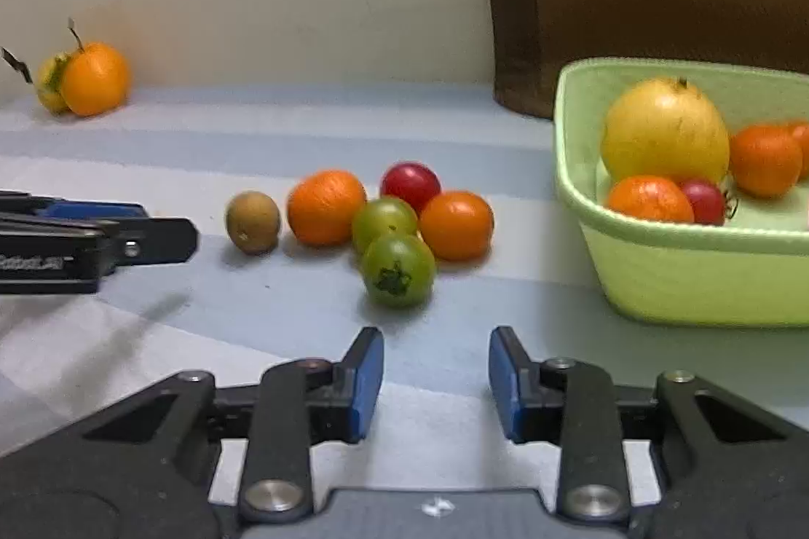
When the orange at 326,202 and the large yellow fruit at 665,130 are slid together sideways, which edge of the orange at 326,202 makes contact, left or right?
=> Right
Would choosing the orange at 326,202 be an error if the request was for whichever of the orange at 326,202 and the large yellow fruit at 665,130 is further right in the image?
=> Yes
